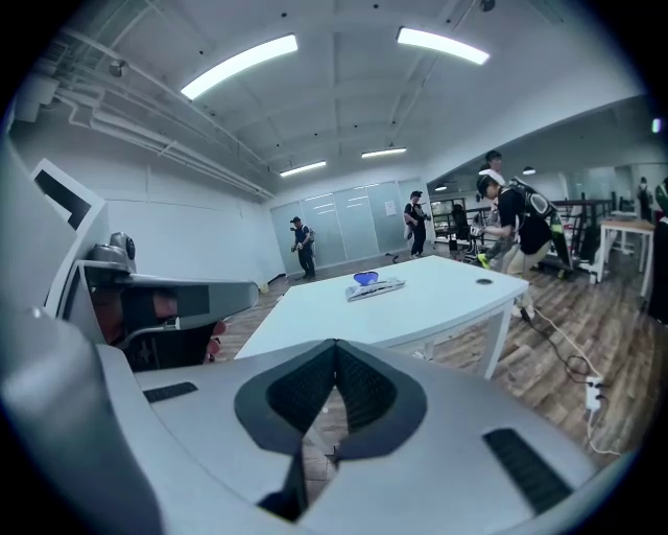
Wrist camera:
Query: closer to camera: the spot at x=191, y=262 or the spot at x=456, y=213?
a: the spot at x=191, y=262 b: the spot at x=456, y=213
Result: a: the spot at x=191, y=262
Query: closer to camera: the spot at x=435, y=165 or the spot at x=272, y=223?
a: the spot at x=435, y=165 b: the spot at x=272, y=223
Result: a: the spot at x=435, y=165
Query: closer to camera: the spot at x=399, y=153 or the spot at x=207, y=252?
a: the spot at x=399, y=153 b: the spot at x=207, y=252
Result: b: the spot at x=207, y=252
Query: Looking at this photo, what's the depth of the spot at x=260, y=167?
a: 6.4 m b: 3.8 m
Result: b: 3.8 m
Query: So how far is the spot at x=456, y=213 from the spot at x=260, y=167?
a: 5.2 m b: 8.9 m c: 15.2 m d: 3.1 m
Result: a: 5.2 m
